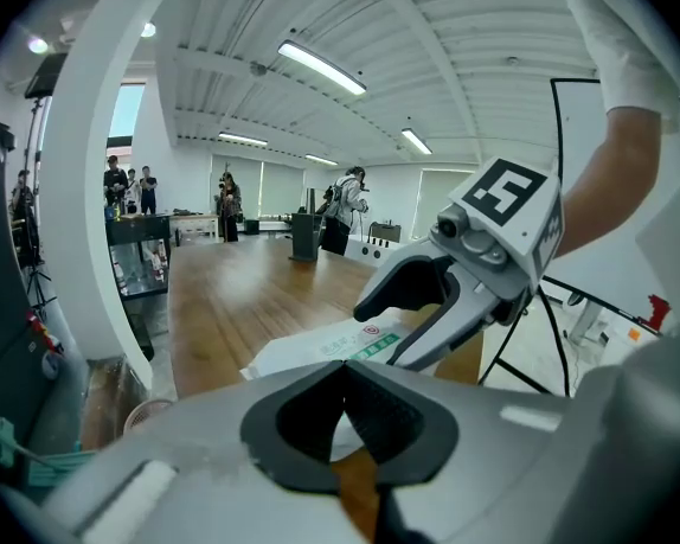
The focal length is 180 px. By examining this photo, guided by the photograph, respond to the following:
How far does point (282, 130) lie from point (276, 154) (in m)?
1.376

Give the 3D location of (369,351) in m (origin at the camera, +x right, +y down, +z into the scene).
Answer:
(0.026, 0.072, 0.154)

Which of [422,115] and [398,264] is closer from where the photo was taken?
[398,264]

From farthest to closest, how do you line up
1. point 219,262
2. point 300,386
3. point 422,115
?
1. point 422,115
2. point 219,262
3. point 300,386

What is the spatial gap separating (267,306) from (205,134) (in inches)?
228.87

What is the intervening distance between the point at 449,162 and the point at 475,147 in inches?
43.83

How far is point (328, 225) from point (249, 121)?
11.238 feet

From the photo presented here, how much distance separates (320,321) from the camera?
11.55 inches

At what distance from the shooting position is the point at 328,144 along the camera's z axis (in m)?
4.140

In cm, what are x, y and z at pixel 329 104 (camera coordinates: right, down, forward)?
(-15.0, -274.3, 227.0)

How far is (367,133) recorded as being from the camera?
3.089 m

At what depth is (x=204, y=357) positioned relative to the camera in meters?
0.173

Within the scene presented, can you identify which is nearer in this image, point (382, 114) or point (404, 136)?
point (382, 114)

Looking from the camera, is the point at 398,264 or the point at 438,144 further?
the point at 438,144

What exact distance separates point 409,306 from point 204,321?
0.978 feet

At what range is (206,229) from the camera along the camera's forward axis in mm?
4583

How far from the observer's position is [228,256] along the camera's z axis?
564 millimetres

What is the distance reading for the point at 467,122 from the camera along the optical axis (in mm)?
1906

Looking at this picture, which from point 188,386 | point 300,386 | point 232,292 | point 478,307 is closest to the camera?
point 300,386

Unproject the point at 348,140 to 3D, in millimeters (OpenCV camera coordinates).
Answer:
(235, -3255, 3806)

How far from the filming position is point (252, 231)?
5263 millimetres

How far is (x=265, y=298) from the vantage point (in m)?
0.340

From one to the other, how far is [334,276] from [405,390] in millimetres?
447
